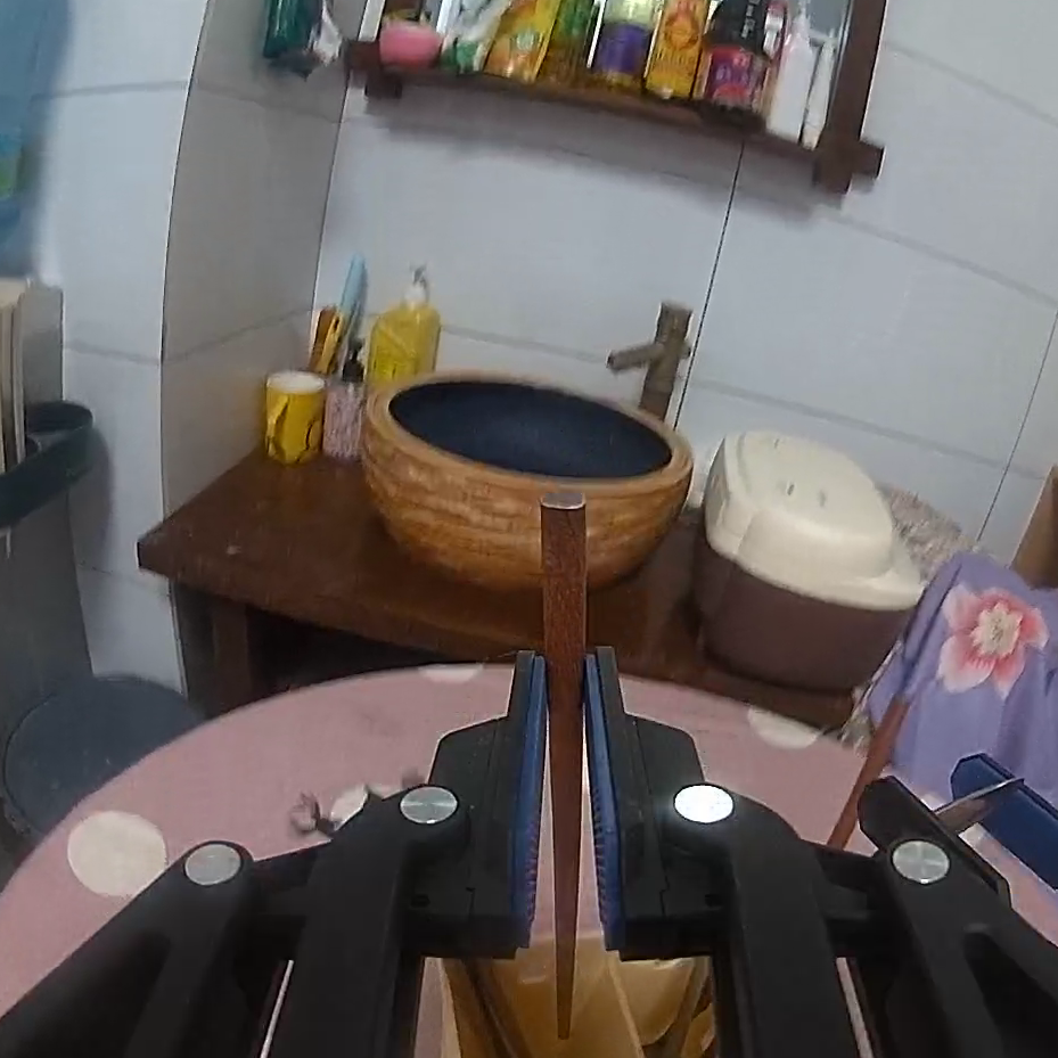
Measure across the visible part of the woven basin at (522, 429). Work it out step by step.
True size ~ 33.3 cm
Edge pixels: (363, 451), (673, 519)
Apparent size = sqrt((673 - 363)**2 + (519 - 451)**2) = 317 px
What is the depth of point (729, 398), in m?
1.042
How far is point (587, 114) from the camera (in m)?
0.896
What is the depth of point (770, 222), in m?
0.935
